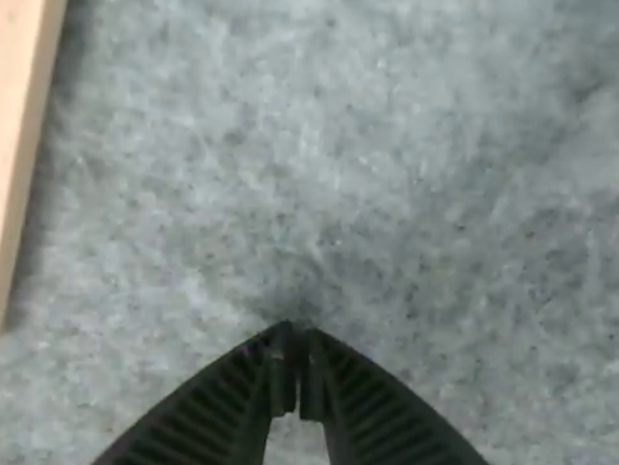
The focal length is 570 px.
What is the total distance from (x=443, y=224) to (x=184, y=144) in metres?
0.05

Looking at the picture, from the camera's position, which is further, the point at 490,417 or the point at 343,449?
the point at 490,417

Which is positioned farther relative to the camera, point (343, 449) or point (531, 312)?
point (531, 312)

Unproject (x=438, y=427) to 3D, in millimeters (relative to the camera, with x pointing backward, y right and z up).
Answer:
(-93, 21, -32)

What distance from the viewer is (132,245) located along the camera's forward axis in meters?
0.12

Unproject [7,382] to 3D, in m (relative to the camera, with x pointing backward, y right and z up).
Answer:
(-0.120, -0.061, -0.030)

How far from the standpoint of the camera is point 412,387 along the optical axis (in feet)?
0.40

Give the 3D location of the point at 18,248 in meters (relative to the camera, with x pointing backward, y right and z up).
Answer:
(-0.115, -0.056, -0.003)

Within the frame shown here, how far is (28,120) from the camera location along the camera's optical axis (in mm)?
103

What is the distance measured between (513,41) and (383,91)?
26mm

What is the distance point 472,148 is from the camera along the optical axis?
0.368 feet

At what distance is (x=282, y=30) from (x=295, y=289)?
0.05 metres

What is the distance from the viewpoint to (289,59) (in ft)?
0.36

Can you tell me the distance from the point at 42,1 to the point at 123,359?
6.7 centimetres

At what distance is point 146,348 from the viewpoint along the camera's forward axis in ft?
0.39

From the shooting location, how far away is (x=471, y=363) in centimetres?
12.1

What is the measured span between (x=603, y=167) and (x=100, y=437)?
0.384 ft

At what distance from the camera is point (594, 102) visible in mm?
110

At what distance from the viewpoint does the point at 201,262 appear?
0.12m
